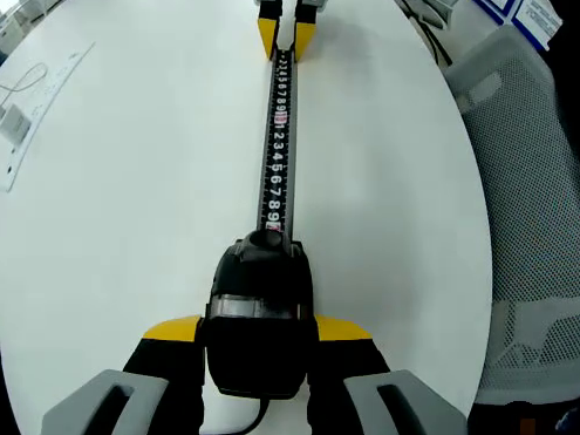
In this picture, how far from the camera is the black tape measure case at 259,312?
Options: 4.2 cm | 8.5 cm
Answer:
8.5 cm
Give me the difference in range between point 141,142 and point 90,335, the first being farther.
Options: 2.8 cm | 5.8 cm | 24.2 cm | 11.8 cm
Answer:
5.8 cm
Which is at a greater distance from the camera, point 195,169 or point 444,131?
Options: point 444,131 | point 195,169
Answer:
point 444,131
